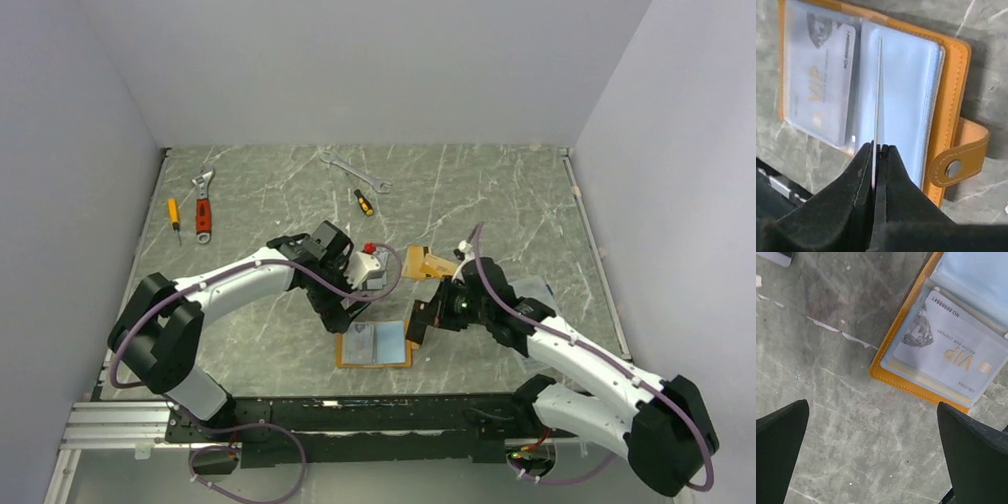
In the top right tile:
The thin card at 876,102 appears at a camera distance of 24.7 cm.
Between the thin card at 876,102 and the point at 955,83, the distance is 5.8 cm.
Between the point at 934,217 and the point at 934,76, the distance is 14.1 cm.
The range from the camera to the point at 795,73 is 29.2 cm.
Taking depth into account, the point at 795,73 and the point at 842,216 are 22.4 cm apart.
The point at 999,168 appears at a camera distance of 22.1 cm.
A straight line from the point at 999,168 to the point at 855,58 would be 10.7 cm long.
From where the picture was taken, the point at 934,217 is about 8.1 cm away.
